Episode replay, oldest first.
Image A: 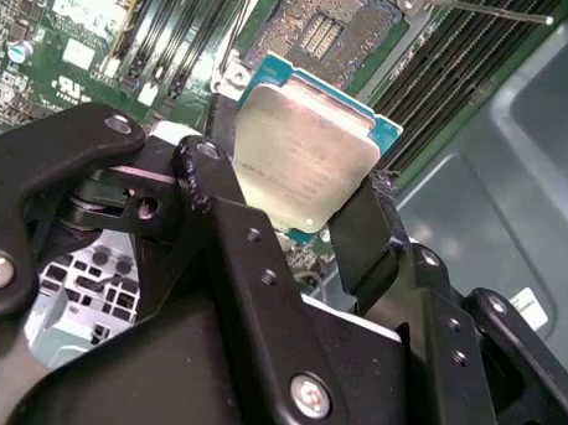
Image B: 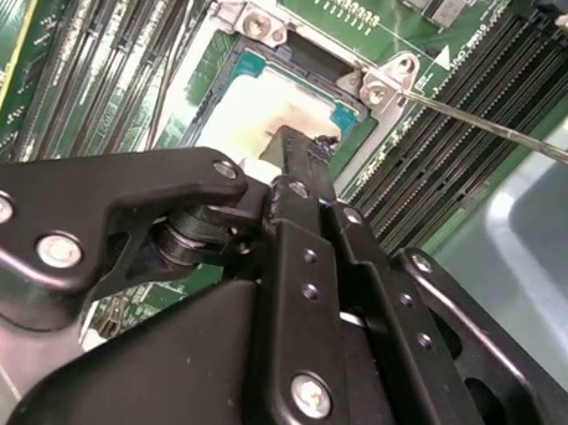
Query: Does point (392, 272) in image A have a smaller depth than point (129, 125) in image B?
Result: yes
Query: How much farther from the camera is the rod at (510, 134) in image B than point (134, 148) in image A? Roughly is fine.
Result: 2 cm
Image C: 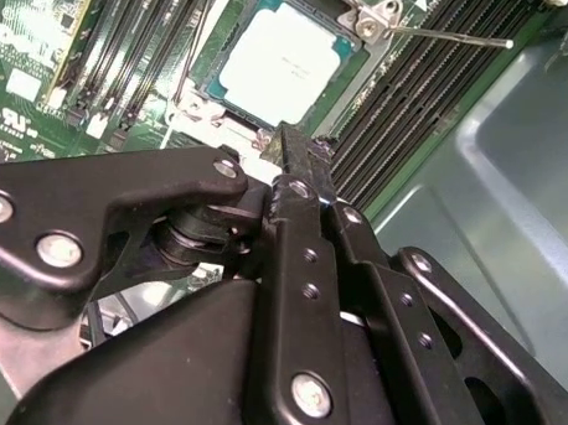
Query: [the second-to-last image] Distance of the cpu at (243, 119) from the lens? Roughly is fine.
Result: roughly 16 cm
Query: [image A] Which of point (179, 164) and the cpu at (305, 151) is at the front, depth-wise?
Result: point (179, 164)
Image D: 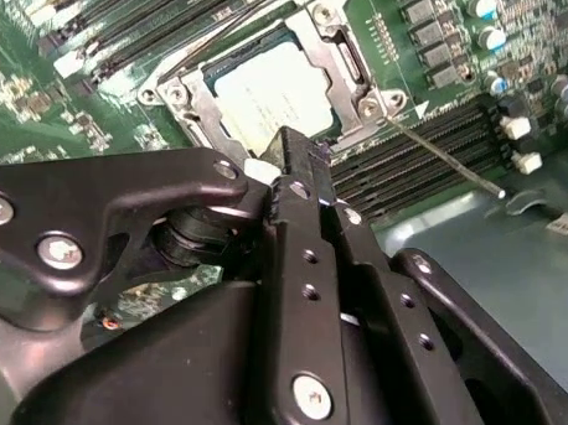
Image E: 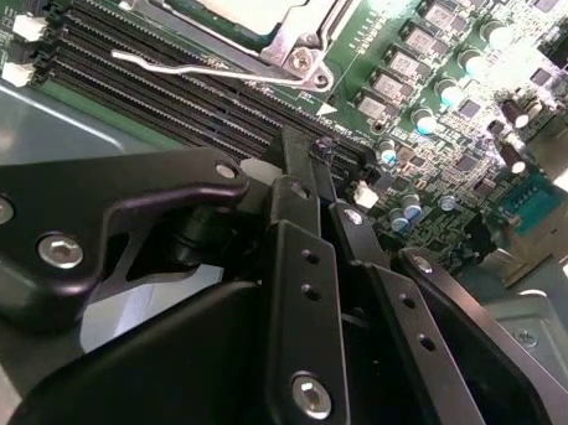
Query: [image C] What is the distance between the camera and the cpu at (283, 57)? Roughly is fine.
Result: roughly 21 cm
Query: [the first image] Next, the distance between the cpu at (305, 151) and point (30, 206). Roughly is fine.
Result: roughly 8 cm
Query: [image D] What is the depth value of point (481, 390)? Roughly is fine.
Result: roughly 10 cm
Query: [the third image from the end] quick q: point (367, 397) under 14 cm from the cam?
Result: yes
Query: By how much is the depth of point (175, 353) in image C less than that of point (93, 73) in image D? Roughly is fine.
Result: 12 cm
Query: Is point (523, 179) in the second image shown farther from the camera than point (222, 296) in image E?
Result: yes
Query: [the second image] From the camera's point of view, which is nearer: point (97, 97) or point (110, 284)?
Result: point (110, 284)
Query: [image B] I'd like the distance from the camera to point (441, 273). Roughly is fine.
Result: roughly 12 cm
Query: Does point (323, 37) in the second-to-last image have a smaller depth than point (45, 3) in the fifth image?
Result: no
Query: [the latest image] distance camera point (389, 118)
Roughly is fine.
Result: roughly 21 cm
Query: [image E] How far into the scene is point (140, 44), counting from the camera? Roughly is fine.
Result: roughly 19 cm
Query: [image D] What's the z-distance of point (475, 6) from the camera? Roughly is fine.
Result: roughly 19 cm
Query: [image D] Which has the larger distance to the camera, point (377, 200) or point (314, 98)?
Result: point (377, 200)
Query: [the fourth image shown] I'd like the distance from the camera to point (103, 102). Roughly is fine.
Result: roughly 21 cm
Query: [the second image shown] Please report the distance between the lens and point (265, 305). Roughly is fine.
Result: roughly 8 cm
